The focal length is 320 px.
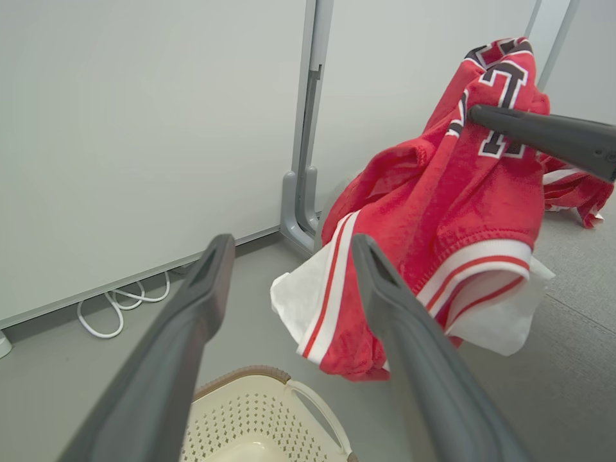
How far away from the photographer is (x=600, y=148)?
13.9 cm

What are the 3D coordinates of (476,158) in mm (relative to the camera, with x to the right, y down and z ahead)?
(95, -41, 177)

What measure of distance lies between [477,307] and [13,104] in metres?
0.604

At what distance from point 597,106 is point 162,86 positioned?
4.958 feet

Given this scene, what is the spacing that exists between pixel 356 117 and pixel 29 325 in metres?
0.916

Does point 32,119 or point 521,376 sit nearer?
point 521,376

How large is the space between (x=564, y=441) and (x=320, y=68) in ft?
2.528

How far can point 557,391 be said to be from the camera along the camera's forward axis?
1.138 feet

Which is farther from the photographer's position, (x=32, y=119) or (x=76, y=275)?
(x=76, y=275)

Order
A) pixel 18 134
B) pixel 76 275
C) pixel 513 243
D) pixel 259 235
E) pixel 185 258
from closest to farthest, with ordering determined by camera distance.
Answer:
1. pixel 513 243
2. pixel 18 134
3. pixel 76 275
4. pixel 185 258
5. pixel 259 235

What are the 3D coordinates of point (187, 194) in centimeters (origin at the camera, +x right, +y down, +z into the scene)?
(-25.7, -7.9, 65.9)

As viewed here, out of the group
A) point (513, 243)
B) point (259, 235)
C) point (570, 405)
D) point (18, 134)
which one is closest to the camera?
point (513, 243)

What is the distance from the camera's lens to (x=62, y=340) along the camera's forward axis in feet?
1.992

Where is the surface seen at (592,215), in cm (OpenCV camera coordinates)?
(39.7, -2.1, 43.1)

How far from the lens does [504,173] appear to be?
17.2 cm

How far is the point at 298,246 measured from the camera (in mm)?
943

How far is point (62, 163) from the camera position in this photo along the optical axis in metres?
0.486

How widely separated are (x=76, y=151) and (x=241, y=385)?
0.449 meters

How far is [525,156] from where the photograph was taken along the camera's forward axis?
168 mm

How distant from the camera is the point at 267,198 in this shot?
2.674ft

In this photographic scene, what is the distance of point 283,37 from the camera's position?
0.627 metres

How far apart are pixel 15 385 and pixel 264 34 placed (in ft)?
2.581

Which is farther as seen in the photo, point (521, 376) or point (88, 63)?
point (88, 63)
